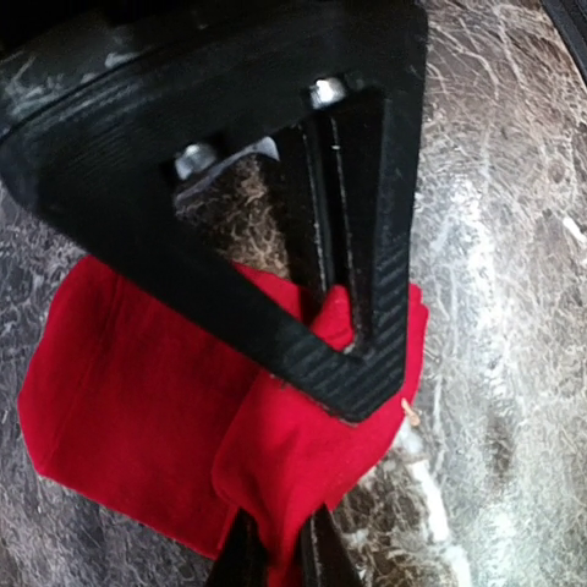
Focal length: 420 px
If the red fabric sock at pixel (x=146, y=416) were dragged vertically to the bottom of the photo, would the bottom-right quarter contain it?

no

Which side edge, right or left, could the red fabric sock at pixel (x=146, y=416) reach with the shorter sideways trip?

left

